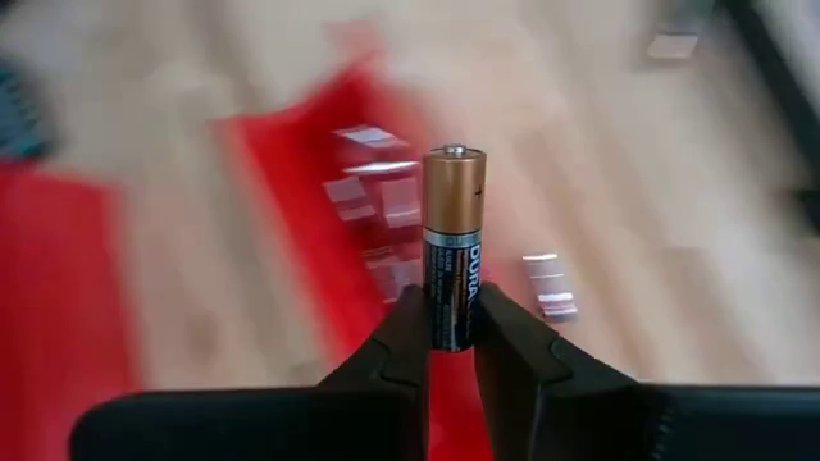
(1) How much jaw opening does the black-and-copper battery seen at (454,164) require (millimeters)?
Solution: I'd say 12 mm.
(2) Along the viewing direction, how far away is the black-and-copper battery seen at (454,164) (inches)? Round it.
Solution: Roughly 3 in from the viewpoint.
